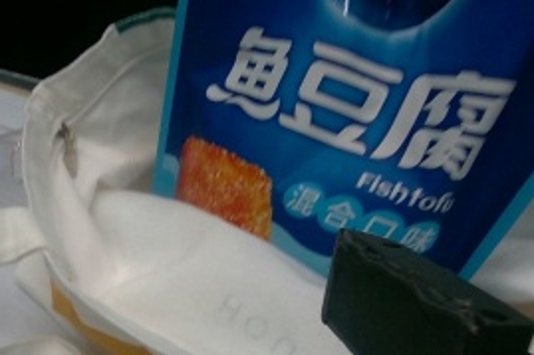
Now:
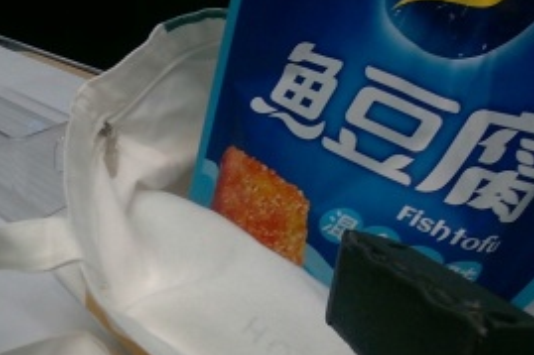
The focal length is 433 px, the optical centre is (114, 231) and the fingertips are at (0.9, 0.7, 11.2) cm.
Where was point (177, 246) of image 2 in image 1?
[144, 238]
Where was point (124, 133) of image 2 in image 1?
[82, 135]
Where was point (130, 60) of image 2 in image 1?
[84, 60]
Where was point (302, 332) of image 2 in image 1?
[278, 304]
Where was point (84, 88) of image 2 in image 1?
[39, 88]
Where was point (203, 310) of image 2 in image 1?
[176, 292]
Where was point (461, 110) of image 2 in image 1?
[404, 77]
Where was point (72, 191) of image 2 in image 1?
[32, 186]
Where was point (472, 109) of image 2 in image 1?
[414, 76]
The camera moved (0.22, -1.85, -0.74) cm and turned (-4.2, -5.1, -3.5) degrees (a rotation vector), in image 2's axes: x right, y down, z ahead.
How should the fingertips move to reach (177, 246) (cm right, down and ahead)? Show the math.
Match in image 1: (144, 238)
Lens distortion: small
Without the rotation = (144, 238) rotated by (4.2, 5.1, 3.5) degrees = (184, 209)
Shift in y = 209 − 246 = -37 px
Pixels from centre = 209 − 231 = -22 px
Depth = (focal length × move down − pixels from centre × move ahead) ÷ shift = (433 × (-1.85) − (-22) × (-0.74)) ÷ (-37) = (-801.05 − 16.28) ÷ (-37) = -817.33 ÷ (-37) = 22.1 cm
Right of the camera = (x − centre x) × depth ÷ focal length = (177 − 114) × 22.1 ÷ 433 = 3.2 cm
Down from the camera = (y − centre y) × depth ÷ focal length = (246 − 231) × 22.1 ÷ 433 = 0.8 cm
Offset = (right, down, depth) − fingertips = (3.2, 0.8, 22.1) − (0.9, 0.7, 11.2) = (2.3, 0.1, 10.9) cm
Between the fingers? no
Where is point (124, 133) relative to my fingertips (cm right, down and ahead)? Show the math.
Match in image 1: (82, 135)
Lens distortion: small
Without the rotation = (82, 135) rotated by (4.2, 5.1, 3.5) degrees = (127, 101)
Shift in y = 101 − 133 = -32 px
Pixels from centre = 101 − 231 = -130 px
Depth = (focal length × move down − pixels from centre × move ahead) ÷ shift = (433 × (-1.85) − (-130) × (-0.74)) ÷ (-32) = (-801.05 − 96.2) ÷ (-32) = -897.25 ÷ (-32) = 28.0 cm
Right of the camera = (x − centre x) × depth ÷ focal length = (124 − 114) × 28.0 ÷ 433 = 0.6 cm
Down from the camera = (y − centre y) × depth ÷ focal length = (133 − 231) × 28.0 ÷ 433 = -6.3 cm
Offset = (right, down, depth) − fingertips = (0.6, -6.3, 28.0) − (0.9, 0.7, 11.2) = (-0.3, -7.0, 16.8) cm
Between the fingers? no
